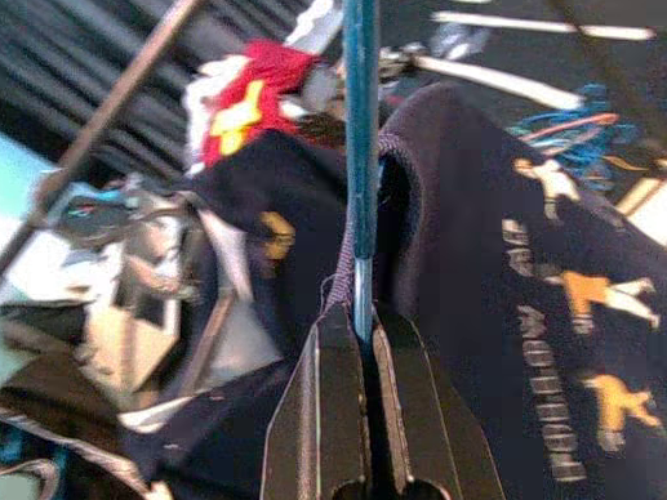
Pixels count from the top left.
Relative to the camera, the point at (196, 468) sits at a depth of 19 inches.
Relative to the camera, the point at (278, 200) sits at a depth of 21 inches.
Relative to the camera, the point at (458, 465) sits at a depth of 3 inches.
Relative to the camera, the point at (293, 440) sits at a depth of 3 inches.
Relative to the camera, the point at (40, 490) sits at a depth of 22 inches.
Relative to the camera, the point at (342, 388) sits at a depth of 3 inches.
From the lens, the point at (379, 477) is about 3 inches away.
